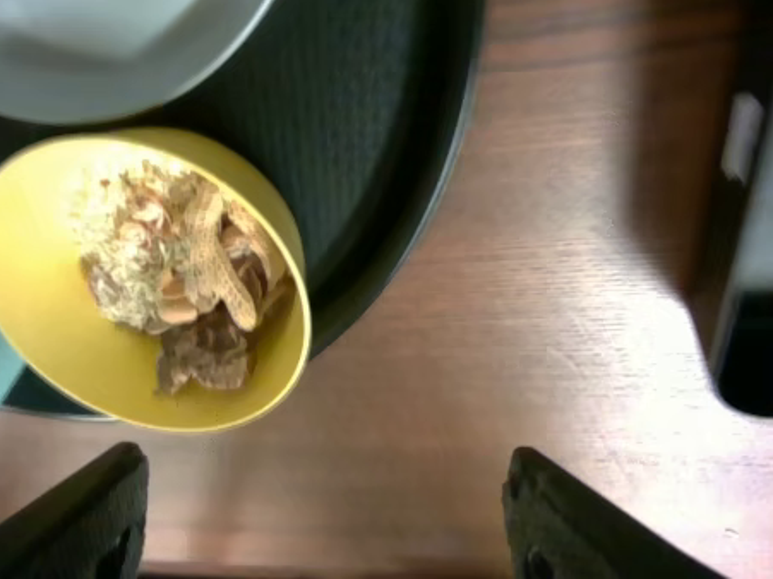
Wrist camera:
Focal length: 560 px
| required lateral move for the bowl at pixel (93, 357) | left |
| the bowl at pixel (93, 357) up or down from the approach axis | down |
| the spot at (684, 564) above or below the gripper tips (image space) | below |
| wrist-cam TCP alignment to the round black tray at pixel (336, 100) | 0.4 centimeters right and 4.5 centimeters up |
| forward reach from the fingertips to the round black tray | 12.1 centimeters |
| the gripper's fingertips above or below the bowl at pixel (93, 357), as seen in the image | below |
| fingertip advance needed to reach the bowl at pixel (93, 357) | 11.8 centimeters |
